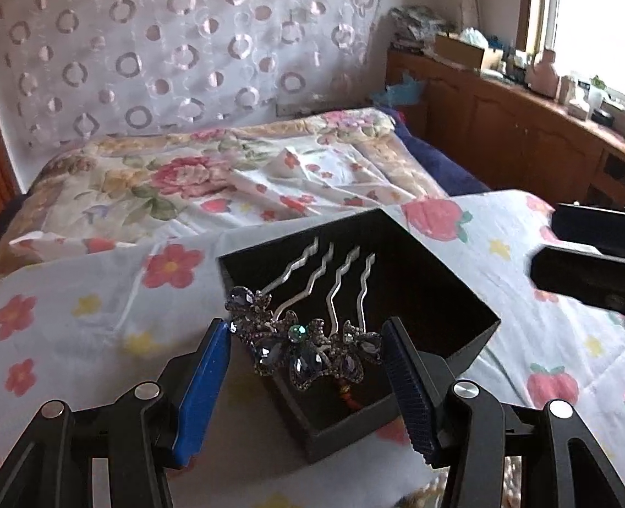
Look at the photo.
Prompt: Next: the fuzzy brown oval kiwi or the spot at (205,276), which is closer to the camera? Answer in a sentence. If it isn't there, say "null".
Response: null

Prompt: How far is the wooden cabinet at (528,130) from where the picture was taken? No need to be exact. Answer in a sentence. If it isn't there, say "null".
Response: It's 1159 mm away.

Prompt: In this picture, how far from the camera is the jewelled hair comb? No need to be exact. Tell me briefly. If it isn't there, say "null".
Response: 126 mm, roughly.

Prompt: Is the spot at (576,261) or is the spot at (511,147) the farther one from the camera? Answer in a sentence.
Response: The spot at (511,147), it's more distant.

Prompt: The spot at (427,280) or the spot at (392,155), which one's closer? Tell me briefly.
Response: Closer: the spot at (427,280)

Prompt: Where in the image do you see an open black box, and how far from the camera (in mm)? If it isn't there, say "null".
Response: (444,295), 208 mm

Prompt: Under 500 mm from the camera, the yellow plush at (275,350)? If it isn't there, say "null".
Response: null

